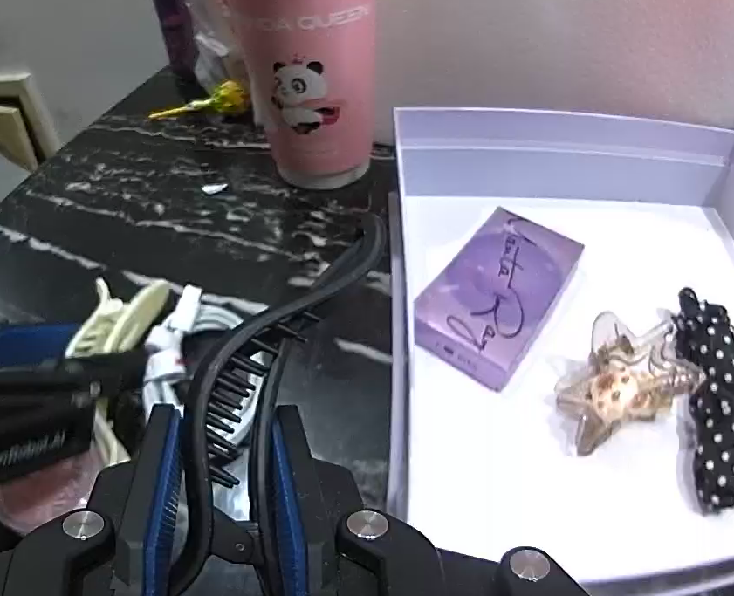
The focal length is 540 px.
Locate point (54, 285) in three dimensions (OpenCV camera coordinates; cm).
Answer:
(-17.1, -0.6, 26.2)

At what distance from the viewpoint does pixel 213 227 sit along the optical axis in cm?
29.3

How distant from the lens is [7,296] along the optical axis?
25.6cm

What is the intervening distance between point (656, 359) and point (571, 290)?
0.229 ft

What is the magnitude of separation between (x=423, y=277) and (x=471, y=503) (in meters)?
0.112

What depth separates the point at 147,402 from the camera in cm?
20.0

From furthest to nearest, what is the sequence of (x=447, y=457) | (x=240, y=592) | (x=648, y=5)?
(x=648, y=5)
(x=447, y=457)
(x=240, y=592)

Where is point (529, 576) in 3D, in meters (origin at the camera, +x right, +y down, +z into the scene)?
(0.027, 0.041, 0.072)

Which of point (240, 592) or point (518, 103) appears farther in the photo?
point (518, 103)

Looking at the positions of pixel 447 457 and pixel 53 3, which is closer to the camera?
pixel 447 457

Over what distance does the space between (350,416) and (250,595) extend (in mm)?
80

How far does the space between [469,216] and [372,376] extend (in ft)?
0.369

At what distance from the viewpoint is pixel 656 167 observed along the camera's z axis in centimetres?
28.1

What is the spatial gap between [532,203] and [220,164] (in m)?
0.199

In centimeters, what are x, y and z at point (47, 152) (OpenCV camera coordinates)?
(-57.8, -27.4, 83.9)

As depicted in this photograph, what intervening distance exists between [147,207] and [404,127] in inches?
6.41

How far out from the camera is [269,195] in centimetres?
31.1

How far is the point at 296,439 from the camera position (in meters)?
0.103

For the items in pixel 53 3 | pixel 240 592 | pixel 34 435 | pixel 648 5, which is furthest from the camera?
pixel 53 3

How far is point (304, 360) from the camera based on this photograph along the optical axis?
0.231m

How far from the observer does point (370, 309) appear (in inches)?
9.84

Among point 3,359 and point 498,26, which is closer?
point 3,359

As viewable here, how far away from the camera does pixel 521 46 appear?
27.0 centimetres
